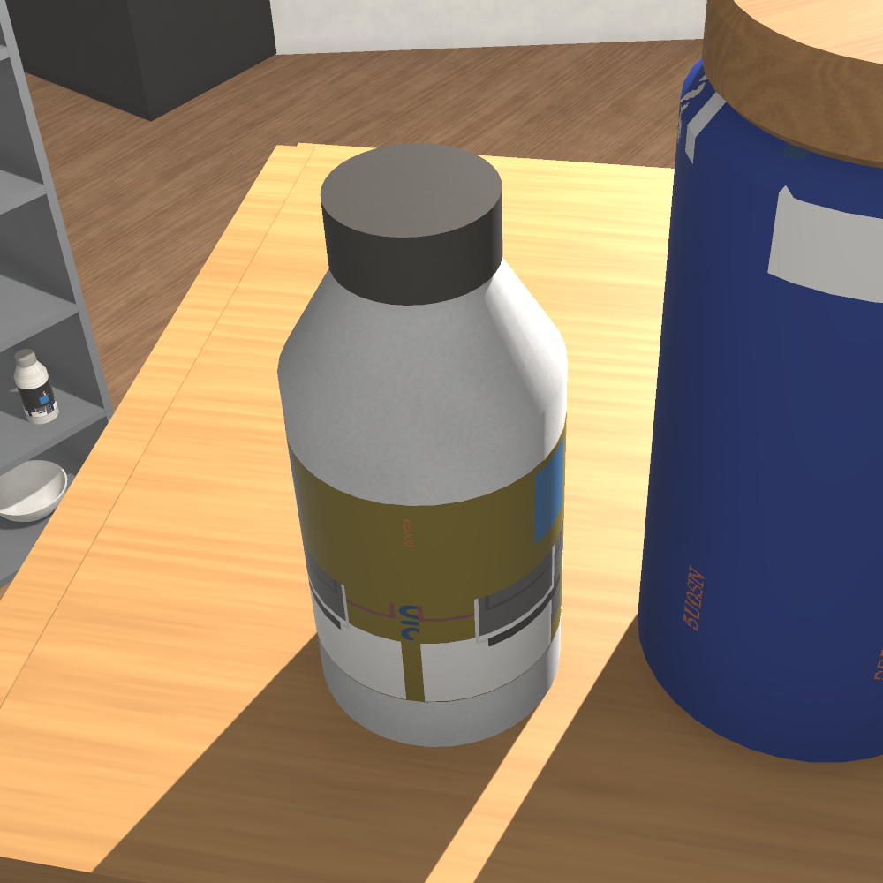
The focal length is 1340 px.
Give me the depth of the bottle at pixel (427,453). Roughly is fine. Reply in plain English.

22 centimetres from the camera.

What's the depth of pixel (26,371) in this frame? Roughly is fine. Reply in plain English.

Somewhere near 203 centimetres.

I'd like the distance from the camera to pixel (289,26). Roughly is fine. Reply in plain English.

That's 347 centimetres.

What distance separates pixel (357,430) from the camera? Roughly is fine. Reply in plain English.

Approximately 23 centimetres.

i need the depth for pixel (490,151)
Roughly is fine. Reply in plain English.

I'd estimate 309 centimetres.

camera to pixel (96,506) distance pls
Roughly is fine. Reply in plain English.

34 centimetres from the camera.

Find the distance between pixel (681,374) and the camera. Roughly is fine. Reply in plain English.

23 centimetres or so.

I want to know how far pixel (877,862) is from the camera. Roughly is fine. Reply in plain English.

Estimated at 25 centimetres.

